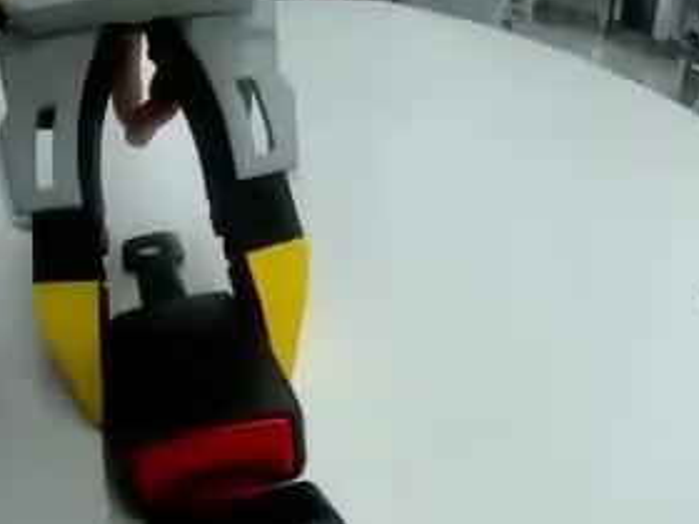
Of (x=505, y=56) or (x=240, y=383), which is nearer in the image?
(x=240, y=383)

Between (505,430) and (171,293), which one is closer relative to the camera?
(505,430)

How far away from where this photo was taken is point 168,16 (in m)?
0.146

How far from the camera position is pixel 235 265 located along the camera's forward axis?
0.546 feet

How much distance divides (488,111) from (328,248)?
1.059ft

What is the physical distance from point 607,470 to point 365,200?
0.194 metres

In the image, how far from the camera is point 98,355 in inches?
5.55

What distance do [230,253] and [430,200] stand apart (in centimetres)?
16.9

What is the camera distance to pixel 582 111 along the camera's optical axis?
1.859 feet

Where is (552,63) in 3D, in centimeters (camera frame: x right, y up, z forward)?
(35.8, 35.2, 82.7)

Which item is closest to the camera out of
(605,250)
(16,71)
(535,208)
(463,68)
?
(16,71)

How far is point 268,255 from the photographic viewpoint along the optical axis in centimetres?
16.6

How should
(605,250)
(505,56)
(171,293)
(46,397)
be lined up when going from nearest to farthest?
(46,397), (171,293), (605,250), (505,56)

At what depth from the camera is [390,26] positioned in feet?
3.258

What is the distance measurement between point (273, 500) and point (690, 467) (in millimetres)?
153

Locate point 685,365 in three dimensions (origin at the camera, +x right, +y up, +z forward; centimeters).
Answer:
(15.7, -3.7, 20.6)

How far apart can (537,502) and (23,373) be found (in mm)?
181

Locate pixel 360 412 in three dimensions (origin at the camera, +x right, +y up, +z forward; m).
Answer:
(0.004, -0.048, 0.164)

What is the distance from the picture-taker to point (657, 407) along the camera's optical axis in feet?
0.591

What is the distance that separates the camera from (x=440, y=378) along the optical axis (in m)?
0.182

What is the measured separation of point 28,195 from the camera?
0.439 ft

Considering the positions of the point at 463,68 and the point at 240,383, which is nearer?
the point at 240,383

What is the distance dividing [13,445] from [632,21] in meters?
6.170
